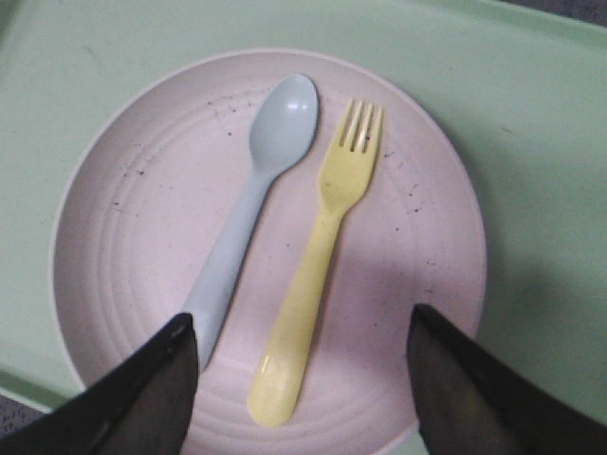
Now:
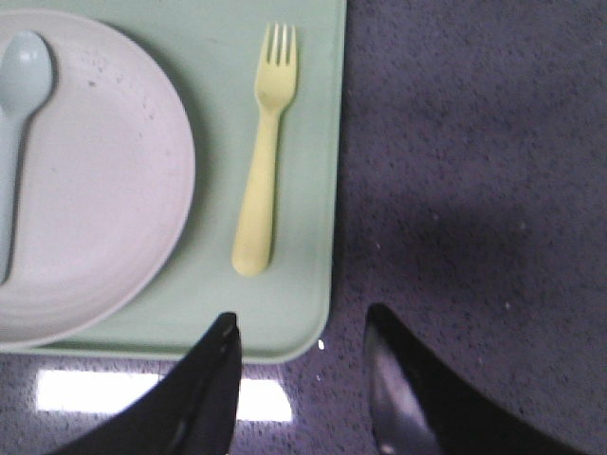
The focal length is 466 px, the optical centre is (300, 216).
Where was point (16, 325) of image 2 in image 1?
[212, 436]
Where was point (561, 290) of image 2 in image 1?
out of view
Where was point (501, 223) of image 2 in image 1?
out of view
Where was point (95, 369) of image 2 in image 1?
out of view
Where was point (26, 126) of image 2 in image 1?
[270, 187]
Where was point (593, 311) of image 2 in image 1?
out of view
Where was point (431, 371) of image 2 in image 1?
on the gripper
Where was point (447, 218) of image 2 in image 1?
out of view
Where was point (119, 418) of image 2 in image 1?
on the gripper
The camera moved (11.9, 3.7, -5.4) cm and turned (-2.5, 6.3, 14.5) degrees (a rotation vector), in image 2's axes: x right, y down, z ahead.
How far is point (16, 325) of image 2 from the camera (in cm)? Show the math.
Match in image 1: (212, 436)
Lens distortion: small
With the camera's turn undone = (212, 436) rotated by (2.5, -6.3, -14.5) degrees = (217, 437)
Disparity in x = 217 - 16 = 201 px
Pixels from centre = 217 - 300 = -83 px
Depth = (focal length * move right - pixels from centre * move ahead) / disparity = (466 * 11.9 - (-83) * (-5.4)) / 201 = (5545.4 - 448.2) / 201 = 5097.2 / 201 = 25.4 cm
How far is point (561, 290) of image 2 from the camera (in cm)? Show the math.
Match in image 1: out of view, so can't triangulate
Depth by eye ~ 28.4 cm
